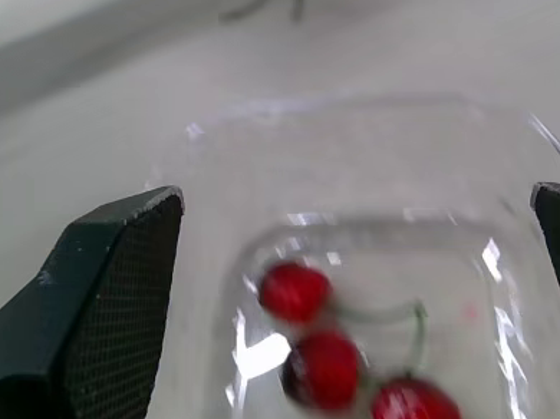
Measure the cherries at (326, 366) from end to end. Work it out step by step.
Actual span ≈ 2.9 cm
Opposite edges: (312, 334), (345, 410)
Apparent span = √((345 - 312)² + (410 - 334)²) = 83 px
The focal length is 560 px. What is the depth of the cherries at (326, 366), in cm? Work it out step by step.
Distance = focal length · actual span / apparent span = 560 · 2.9 / 83 = 19.6 cm
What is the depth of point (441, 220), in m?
0.257
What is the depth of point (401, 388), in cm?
19.8
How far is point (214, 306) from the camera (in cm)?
25.0
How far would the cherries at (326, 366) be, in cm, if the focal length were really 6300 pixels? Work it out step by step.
Distance = focal length · actual span / apparent span = 6300 · 2.9 / 83 = 220.1 cm
